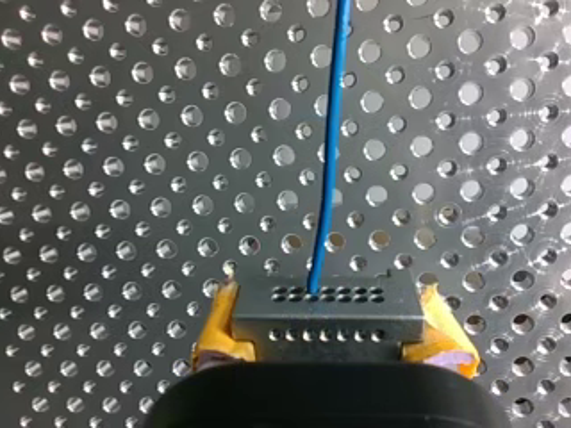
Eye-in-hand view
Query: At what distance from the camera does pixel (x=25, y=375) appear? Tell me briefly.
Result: The camera sees pixel (x=25, y=375) at a depth of 28.5cm.
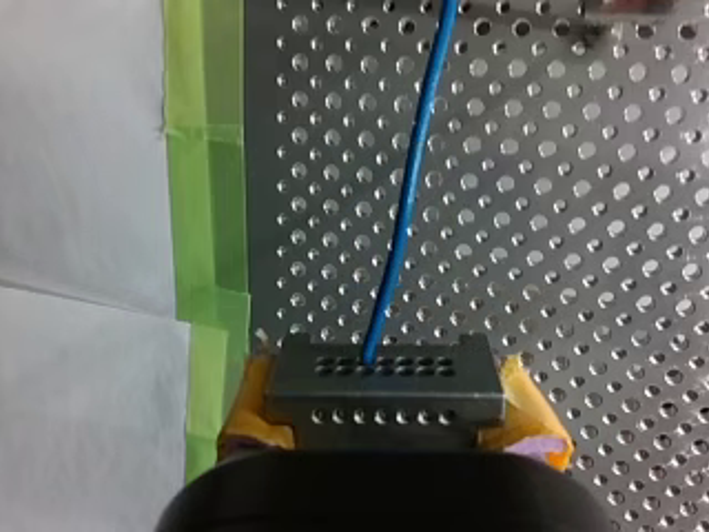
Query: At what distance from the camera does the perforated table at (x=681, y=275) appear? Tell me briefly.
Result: The camera sees the perforated table at (x=681, y=275) at a depth of 35.0cm.
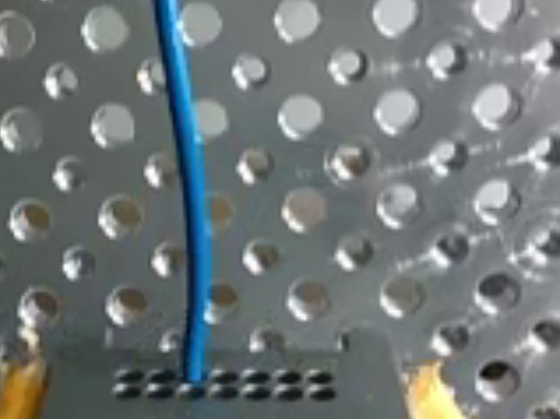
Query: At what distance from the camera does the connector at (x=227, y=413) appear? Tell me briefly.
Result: The camera sees the connector at (x=227, y=413) at a depth of 11.4cm.
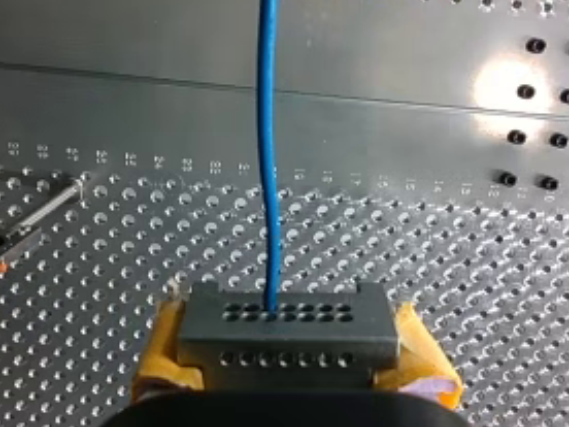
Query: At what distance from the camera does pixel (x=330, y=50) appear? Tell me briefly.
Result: The camera sees pixel (x=330, y=50) at a depth of 41.8cm.
